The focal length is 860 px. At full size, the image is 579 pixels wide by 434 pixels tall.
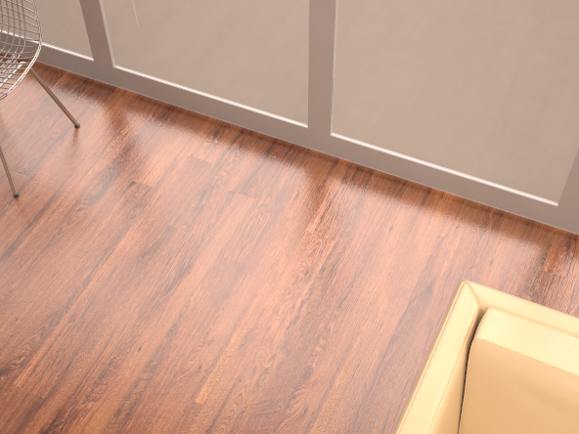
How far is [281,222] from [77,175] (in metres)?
0.87

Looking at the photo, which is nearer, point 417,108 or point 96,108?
point 417,108

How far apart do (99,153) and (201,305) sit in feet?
2.98

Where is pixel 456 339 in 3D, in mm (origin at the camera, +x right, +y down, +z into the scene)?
(401, 295, 2062)

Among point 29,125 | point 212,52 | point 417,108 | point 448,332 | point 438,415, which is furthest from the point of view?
point 29,125

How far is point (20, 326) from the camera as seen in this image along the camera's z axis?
10.0 feet

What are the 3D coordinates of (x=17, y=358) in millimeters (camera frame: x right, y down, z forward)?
(-948, 491, 2964)

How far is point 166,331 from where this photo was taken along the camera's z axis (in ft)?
9.95

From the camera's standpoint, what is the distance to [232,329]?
3.04 meters

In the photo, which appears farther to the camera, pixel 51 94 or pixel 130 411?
pixel 51 94

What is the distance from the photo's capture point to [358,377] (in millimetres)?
2905

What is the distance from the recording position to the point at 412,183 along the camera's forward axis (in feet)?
11.5

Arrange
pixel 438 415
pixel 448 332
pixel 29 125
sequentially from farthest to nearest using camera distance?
pixel 29 125 → pixel 448 332 → pixel 438 415

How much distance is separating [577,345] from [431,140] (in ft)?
4.65

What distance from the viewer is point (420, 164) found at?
3401 mm

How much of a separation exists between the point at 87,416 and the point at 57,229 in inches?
33.5

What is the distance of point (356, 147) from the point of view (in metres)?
3.49

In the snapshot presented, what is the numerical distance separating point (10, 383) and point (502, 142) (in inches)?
76.0

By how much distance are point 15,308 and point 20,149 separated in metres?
0.83

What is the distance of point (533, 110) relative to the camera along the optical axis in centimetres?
300

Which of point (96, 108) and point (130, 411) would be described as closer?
point (130, 411)

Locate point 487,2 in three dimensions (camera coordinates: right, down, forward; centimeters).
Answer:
(62, -67, 279)

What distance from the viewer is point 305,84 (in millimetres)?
3380
